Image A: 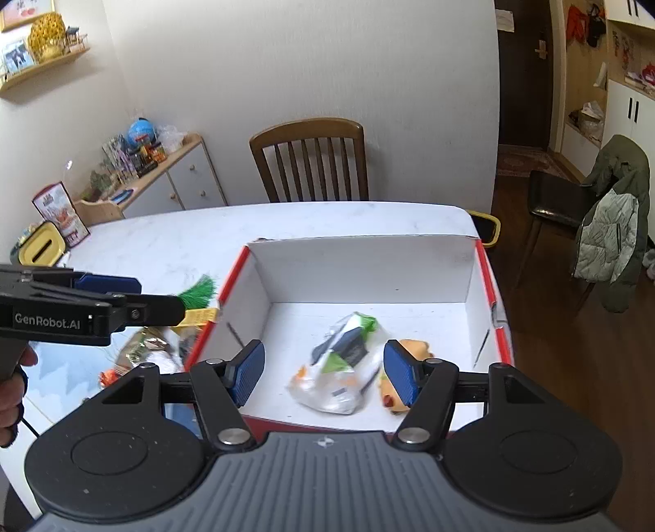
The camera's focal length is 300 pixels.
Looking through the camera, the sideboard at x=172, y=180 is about 106.4 centimetres away.
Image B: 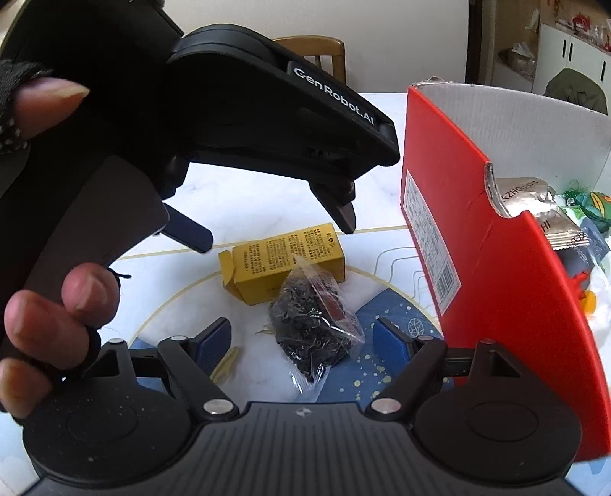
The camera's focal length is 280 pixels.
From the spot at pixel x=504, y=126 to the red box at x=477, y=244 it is 13.7 centimetres.
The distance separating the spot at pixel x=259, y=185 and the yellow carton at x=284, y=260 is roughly 13.0 centimetres.
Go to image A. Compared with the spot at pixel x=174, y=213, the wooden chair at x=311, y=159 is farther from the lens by 42.4 centimetres.
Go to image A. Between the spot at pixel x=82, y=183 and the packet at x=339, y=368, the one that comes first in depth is the packet at x=339, y=368.
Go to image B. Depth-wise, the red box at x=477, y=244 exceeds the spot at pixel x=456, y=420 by 6.2 centimetres.
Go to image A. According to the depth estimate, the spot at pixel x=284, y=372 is 34.8 centimetres from the camera.
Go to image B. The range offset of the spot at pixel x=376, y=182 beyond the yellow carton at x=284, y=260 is 8.1 centimetres.
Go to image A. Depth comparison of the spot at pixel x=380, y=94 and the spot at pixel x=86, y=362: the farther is the spot at pixel x=380, y=94.
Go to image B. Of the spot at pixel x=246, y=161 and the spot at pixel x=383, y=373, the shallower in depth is the spot at pixel x=246, y=161.
